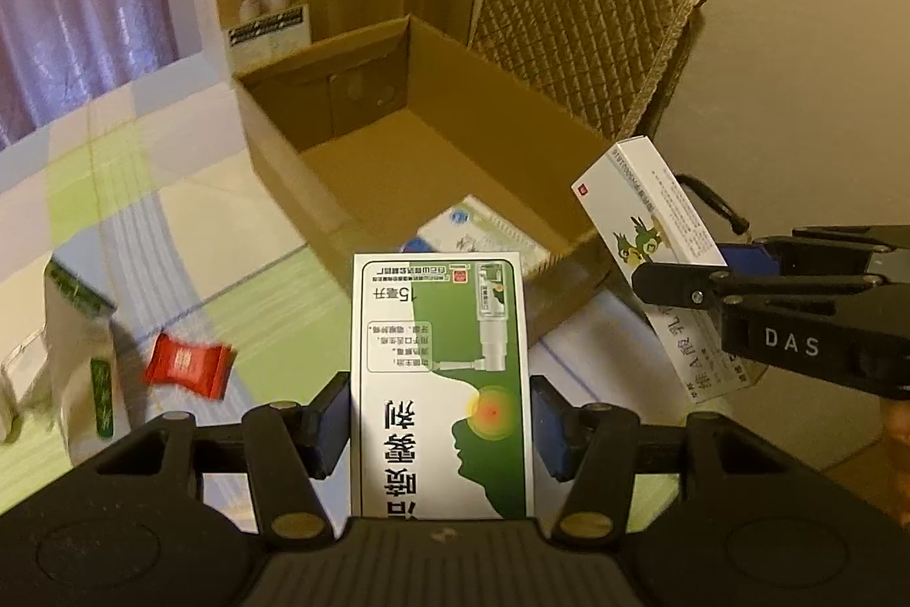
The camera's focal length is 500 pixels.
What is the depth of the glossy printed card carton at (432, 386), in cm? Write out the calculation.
True span: about 5.3 cm
Edges: (351, 387), (528, 386)
Apparent span = sqrt((528 - 351)^2 + (387 - 386)^2) = 177 px
Depth = focal length * true span / apparent span = 500 * 5.3 / 177 = 15.0 cm
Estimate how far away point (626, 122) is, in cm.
77.6
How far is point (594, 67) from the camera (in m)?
0.785
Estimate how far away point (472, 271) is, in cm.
15.7
